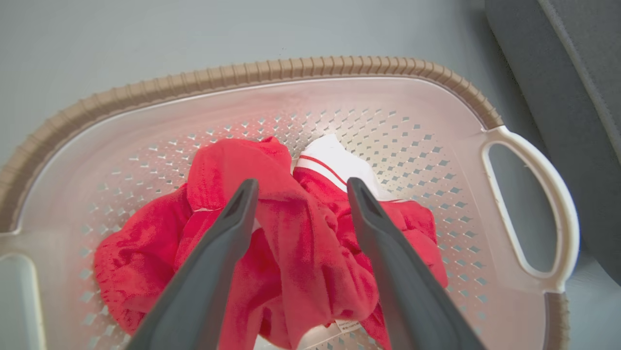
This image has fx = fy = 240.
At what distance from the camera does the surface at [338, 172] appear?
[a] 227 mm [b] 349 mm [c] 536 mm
a
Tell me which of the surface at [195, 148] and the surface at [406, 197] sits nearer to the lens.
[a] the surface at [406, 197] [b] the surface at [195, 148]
b
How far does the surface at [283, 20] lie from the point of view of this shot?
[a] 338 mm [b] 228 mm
a
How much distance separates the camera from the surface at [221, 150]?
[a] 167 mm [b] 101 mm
a
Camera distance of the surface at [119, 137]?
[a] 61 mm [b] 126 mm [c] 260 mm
b
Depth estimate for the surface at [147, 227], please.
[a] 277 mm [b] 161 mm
b
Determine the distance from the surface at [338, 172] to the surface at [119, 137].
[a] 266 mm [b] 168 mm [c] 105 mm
b
